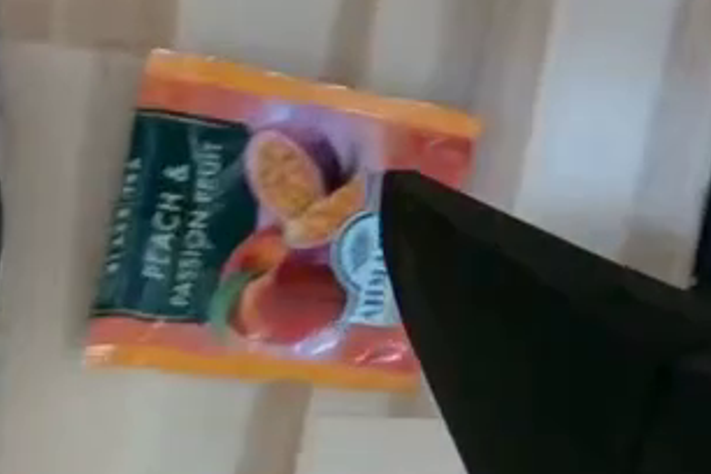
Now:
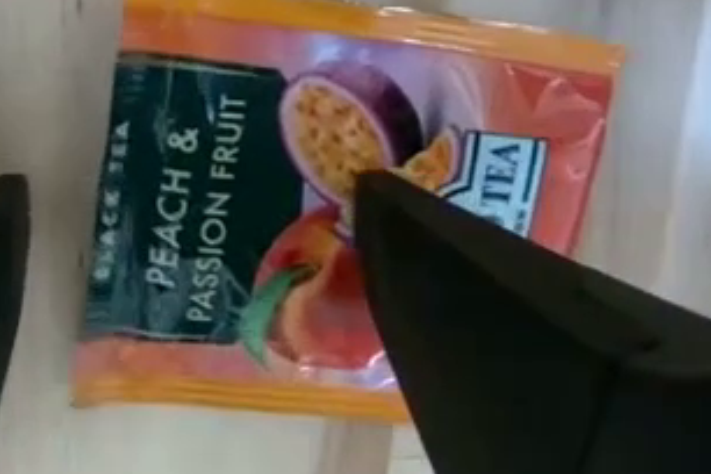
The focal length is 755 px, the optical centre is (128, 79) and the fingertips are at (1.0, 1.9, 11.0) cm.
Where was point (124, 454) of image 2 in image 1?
[117, 403]
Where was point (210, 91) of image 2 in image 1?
[197, 138]
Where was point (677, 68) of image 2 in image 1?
[519, 133]
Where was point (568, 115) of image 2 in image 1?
[443, 163]
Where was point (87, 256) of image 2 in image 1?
[102, 254]
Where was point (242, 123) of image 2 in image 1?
[219, 162]
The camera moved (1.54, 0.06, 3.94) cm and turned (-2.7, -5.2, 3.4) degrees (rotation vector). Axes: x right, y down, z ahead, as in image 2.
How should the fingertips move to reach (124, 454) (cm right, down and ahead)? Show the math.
Same point in image 1: (117, 403)
Lens distortion: small
With the camera's turn undone = (117, 403) rotated by (2.7, 5.2, -3.4) degrees = (203, 361)
Disparity in y = 361 - 454 = -93 px
Pixels from centre = 361 - 79 = 282 px
Depth = (focal length * move down - pixels from centre * move ahead) / disparity = (755 * 0.06 - 282 * 3.94) / (-93) = (45.3 - 1111.08) / (-93) = -1065.78 / (-93) = 11.5 cm
Right of the camera = (x - centre x) * depth / focal length = (124 - 128) * 11.5 / 755 = -0.1 cm
Down from the camera = (y - centre y) * depth / focal length = (454 - 79) * 11.5 / 755 = 5.7 cm
Offset = (right, down, depth) - fingertips = (-0.1, 5.7, 11.5) - (1.0, 1.9, 11.0) = (-1.1, 3.8, 0.5) cm
Between the fingers? no
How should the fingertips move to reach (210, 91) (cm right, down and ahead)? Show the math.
Same point in image 1: (197, 138)
Lens distortion: small
With the camera's turn undone = (197, 138) rotated by (2.7, 5.2, -3.4) degrees = (269, 97)
Disparity in x = 269 - 210 = 59 px
Pixels from centre = 269 - 128 = 141 px
Depth = (focal length * move right - pixels from centre * move ahead) / disparity = (755 * 1.54 - 141 * 3.94) / 59 = (1162.7 - 555.54) / 59 = 607.16 / 59 = 10.3 cm
Right of the camera = (x - centre x) * depth / focal length = (210 - 128) * 10.3 / 755 = 1.1 cm
Down from the camera = (y - centre y) * depth / focal length = (91 - 79) * 10.3 / 755 = 0.2 cm
Offset = (right, down, depth) - fingertips = (1.1, 0.2, 10.3) - (1.0, 1.9, 11.0) = (0.1, -1.7, -0.7) cm
Between the fingers? no
